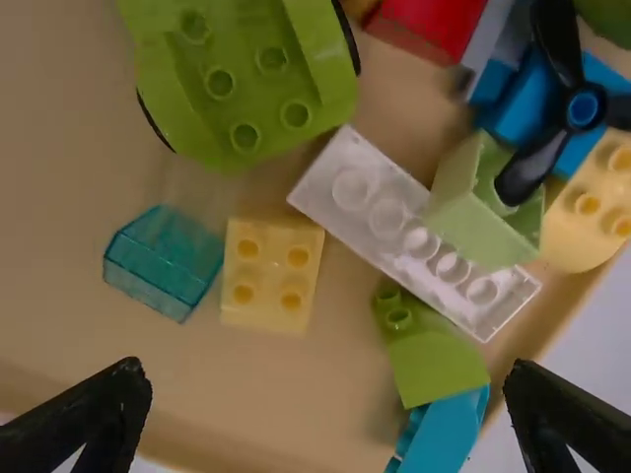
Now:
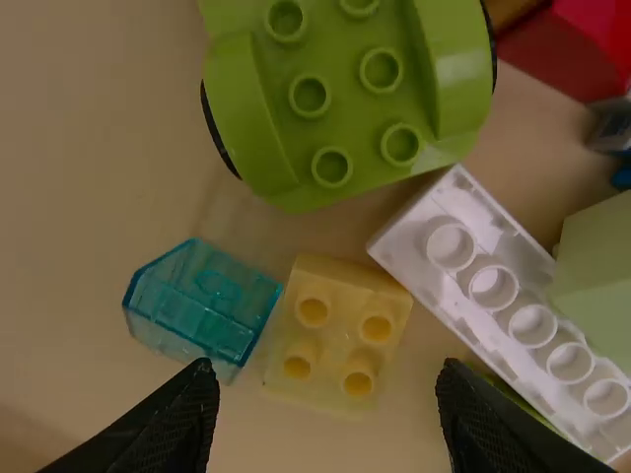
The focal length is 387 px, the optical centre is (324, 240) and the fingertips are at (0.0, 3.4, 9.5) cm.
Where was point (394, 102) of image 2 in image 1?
[285, 84]
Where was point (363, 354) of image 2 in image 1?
[291, 278]
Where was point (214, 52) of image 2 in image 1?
[141, 58]
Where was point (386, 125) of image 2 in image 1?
[282, 101]
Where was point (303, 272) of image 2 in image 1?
[236, 221]
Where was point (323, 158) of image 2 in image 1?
[238, 130]
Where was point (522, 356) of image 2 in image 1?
[418, 268]
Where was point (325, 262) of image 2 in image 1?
[256, 213]
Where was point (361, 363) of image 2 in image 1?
[291, 285]
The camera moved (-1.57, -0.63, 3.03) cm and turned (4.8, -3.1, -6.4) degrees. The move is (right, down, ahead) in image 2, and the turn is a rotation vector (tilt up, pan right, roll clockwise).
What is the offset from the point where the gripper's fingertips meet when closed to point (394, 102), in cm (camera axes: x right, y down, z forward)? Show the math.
Match in image 1: (285, 84)
Lens distortion: small
Corrected for the turn = (285, 84) rotated by (-4.8, 3.1, 6.4) degrees = (322, 119)
Parallax in x = 322 - 394 = -72 px
Pixels from centre = 322 - 324 = -2 px
Depth = (focal length * move right - pixels from centre * move ahead) / parallax = (387 * (-1.57) - (-2) * 3.03) / (-72) = (-607.59 - (-6.06)) / (-72) = -601.53 / (-72) = 8.4 cm
Right of the camera = (x - centre x) * depth / focal length = (394 - 324) * 8.4 / 387 = 1.5 cm
Down from the camera = (y - centre y) * depth / focal length = (102 - 240) * 8.4 / 387 = -3.0 cm
From the fingertips = (right, down, depth) - fingertips = (1.5, -3.0, 8.4) - (0.0, 3.4, 9.5) = (1.5, -6.4, -1.1) cm
If I closed now, would that point be between the fingertips? no
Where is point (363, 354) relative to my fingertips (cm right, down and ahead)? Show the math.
Match in image 1: (291, 278)
Lens distortion: small
Corrected for the turn = (291, 278) rotated by (-4.8, 3.1, 6.4) degrees = (306, 308)
Parallax in x = 306 - 363 = -57 px
Pixels from centre = 306 - 324 = -18 px
Depth = (focal length * move right - pixels from centre * move ahead) / parallax = (387 * (-1.57) - (-18) * 3.03) / (-57) = (-607.59 - (-54.54)) / (-57) = -553.05 / (-57) = 9.7 cm
Right of the camera = (x - centre x) * depth / focal length = (363 - 324) * 9.7 / 387 = 1.0 cm
Down from the camera = (y - centre y) * depth / focal length = (354 - 240) * 9.7 / 387 = 2.9 cm
From the fingertips = (right, down, depth) - fingertips = (1.0, 2.9, 9.7) - (0.0, 3.4, 9.5) = (1.0, -0.5, 0.2) cm
If I closed now, would that point be between the fingertips? yes
